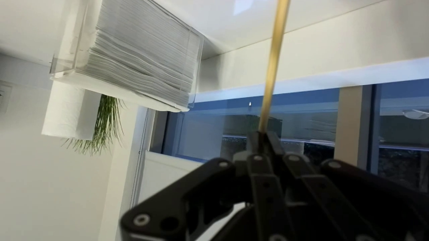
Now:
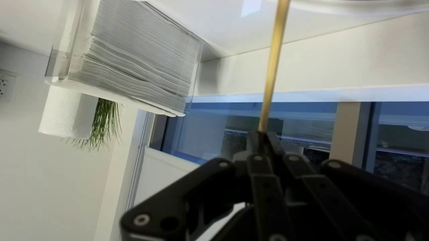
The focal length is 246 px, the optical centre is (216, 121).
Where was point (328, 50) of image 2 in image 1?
[329, 35]
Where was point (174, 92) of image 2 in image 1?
[178, 87]
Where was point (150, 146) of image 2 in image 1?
[150, 150]
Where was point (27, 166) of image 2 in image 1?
[26, 177]
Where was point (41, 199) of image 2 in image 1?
[41, 210]
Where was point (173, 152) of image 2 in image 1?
[174, 154]
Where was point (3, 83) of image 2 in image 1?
[0, 93]
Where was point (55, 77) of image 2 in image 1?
[61, 73]
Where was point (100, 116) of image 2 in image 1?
[101, 120]
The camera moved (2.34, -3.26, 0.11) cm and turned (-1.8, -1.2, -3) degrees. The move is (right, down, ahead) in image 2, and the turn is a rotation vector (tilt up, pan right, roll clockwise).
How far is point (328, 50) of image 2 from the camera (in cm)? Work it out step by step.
Match in image 1: (329, 35)
Lens distortion: small
Without the rotation = (329, 35) rotated by (1.8, 1.2, 3) degrees = (341, 32)
Shift in y = 32 - 50 = -18 px
Pixels from centre = 32 - 121 = -89 px
Depth = (focal length · move down - pixels from centre · move ahead) / shift = (246 · (-3.26) - (-89) · 0.11) / (-18) = (-801.96 - (-9.79)) / (-18) = -792.17 / (-18) = 44.0 cm
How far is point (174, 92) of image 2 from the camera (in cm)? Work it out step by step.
Match in image 1: (178, 87)
Lens distortion: small
Without the rotation = (178, 87) rotated by (1.8, 1.2, 3) degrees = (185, 77)
Shift in y = 77 - 92 = -15 px
Pixels from centre = 77 - 121 = -44 px
Depth = (focal length · move down - pixels from centre · move ahead) / shift = (246 · (-3.26) - (-44) · 0.11) / (-15) = (-801.96 - (-4.84)) / (-15) = -797.12 / (-15) = 53.1 cm
